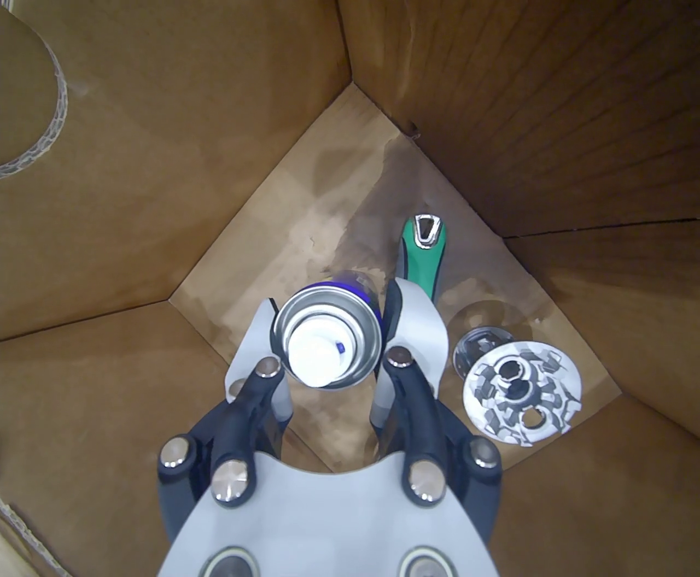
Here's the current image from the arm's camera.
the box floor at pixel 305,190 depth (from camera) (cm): 18.5
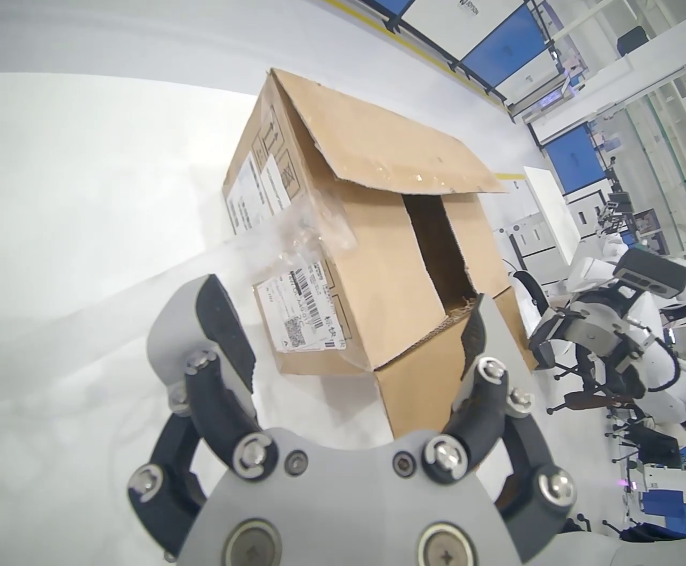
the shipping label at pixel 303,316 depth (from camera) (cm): 21.6
